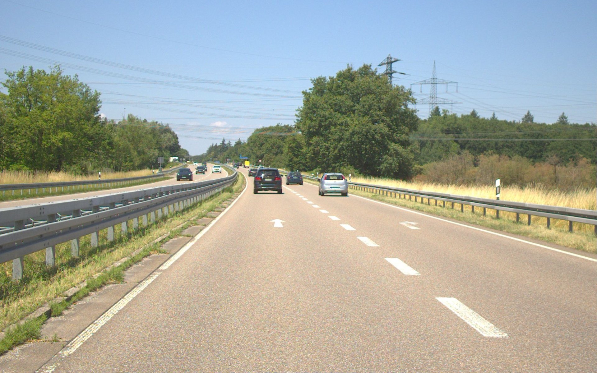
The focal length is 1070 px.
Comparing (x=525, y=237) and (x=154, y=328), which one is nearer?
(x=154, y=328)

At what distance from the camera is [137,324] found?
1051cm

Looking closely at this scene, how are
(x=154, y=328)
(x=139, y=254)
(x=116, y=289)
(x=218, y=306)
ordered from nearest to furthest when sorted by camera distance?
(x=154, y=328)
(x=218, y=306)
(x=116, y=289)
(x=139, y=254)

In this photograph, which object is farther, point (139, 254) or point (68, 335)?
point (139, 254)

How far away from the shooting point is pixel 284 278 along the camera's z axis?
50.1ft

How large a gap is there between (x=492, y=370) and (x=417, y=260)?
1019 cm

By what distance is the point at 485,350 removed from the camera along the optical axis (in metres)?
9.28

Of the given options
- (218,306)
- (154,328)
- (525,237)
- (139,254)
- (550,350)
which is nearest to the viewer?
(550,350)

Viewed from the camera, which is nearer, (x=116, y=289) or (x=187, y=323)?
(x=187, y=323)

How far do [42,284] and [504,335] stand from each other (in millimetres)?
5812

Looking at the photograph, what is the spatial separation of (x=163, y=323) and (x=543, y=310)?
4.35 meters

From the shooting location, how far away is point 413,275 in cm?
1589

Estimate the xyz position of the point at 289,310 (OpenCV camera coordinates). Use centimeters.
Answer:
(-8, 140, 1167)

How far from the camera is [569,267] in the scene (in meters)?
17.9

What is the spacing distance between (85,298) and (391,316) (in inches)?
139

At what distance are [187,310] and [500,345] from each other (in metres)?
3.67

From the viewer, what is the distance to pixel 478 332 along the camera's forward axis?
10.4 m

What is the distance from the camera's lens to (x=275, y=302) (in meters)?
12.5

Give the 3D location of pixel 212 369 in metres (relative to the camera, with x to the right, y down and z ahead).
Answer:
(-0.65, 1.43, 8.24)

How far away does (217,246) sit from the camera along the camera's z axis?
2143cm

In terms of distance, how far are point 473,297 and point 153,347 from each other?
5.31m

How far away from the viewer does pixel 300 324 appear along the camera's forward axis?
35.0 feet

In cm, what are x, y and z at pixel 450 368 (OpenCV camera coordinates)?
(121, 146, 843)
